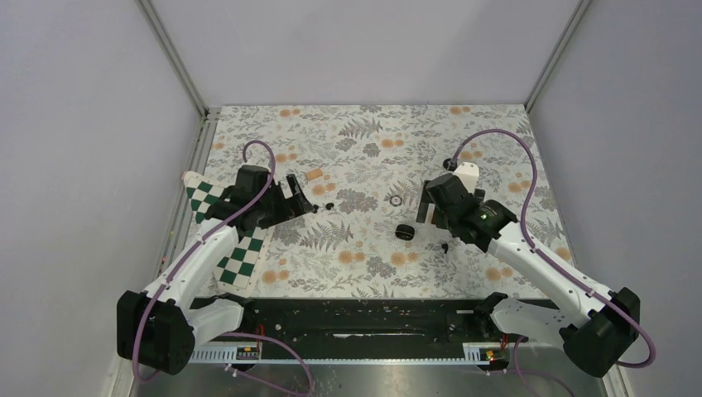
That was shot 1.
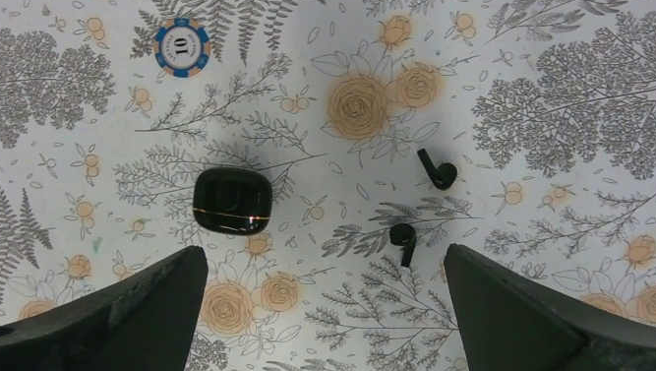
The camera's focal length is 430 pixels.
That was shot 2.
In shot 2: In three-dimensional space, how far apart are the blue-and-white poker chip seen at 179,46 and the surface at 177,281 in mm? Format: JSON {"estimate_mm": 224}
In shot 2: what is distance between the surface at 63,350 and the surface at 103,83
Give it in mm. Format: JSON {"estimate_mm": 281}
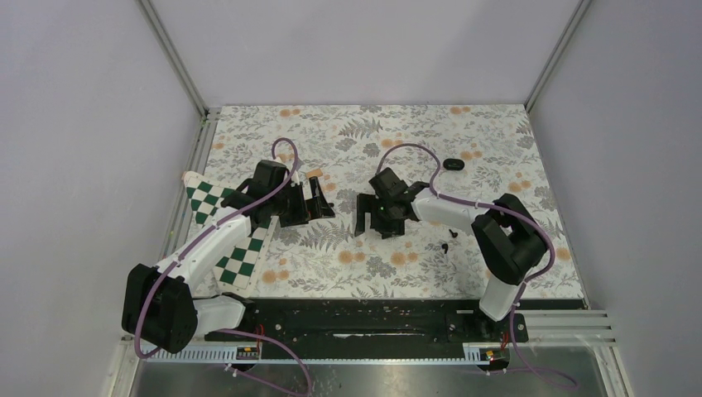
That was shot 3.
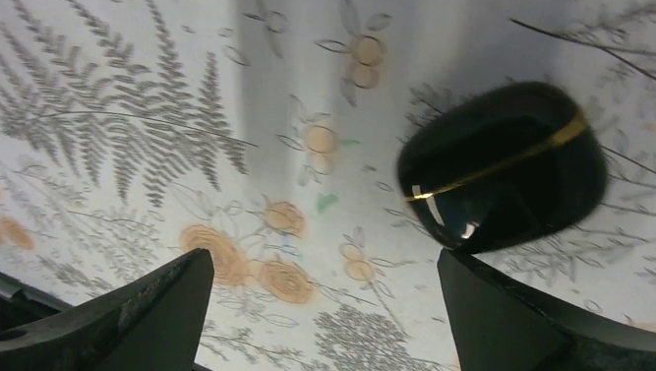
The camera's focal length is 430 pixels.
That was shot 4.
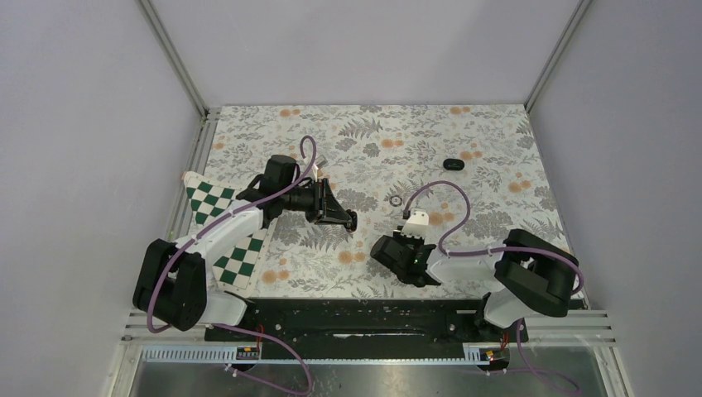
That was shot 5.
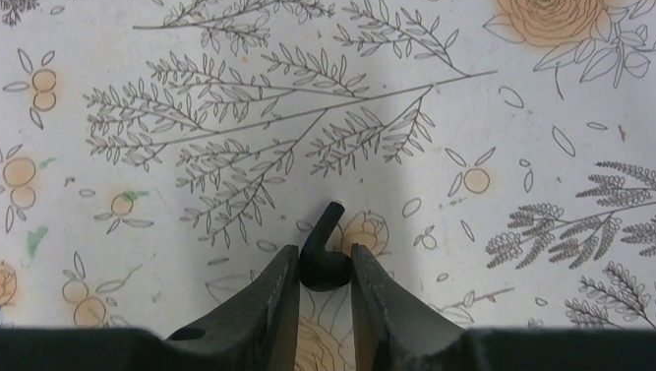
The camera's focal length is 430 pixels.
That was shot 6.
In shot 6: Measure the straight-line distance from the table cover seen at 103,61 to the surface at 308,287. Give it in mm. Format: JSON {"estimate_mm": 117}
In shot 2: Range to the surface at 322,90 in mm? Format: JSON {"estimate_mm": 293}
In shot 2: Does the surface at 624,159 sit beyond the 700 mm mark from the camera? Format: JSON {"estimate": false}
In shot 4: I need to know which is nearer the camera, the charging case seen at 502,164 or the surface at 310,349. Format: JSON {"estimate": "charging case seen at 502,164"}
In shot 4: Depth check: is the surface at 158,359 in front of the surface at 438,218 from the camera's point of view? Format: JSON {"estimate": true}
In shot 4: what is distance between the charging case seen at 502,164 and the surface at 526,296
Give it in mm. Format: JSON {"estimate_mm": 33}
